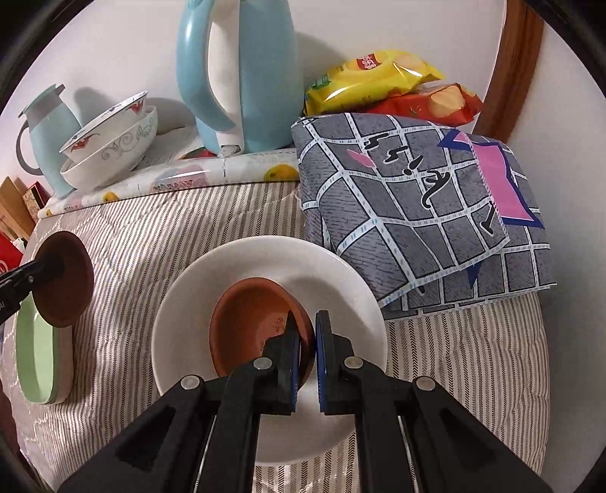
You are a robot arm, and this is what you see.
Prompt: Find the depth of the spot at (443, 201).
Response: around 17.5 centimetres

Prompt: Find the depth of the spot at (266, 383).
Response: around 7.1 centimetres

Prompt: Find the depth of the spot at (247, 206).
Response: around 22.7 centimetres

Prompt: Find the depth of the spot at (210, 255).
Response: around 12.8 centimetres

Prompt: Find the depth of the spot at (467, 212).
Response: around 17.3 centimetres

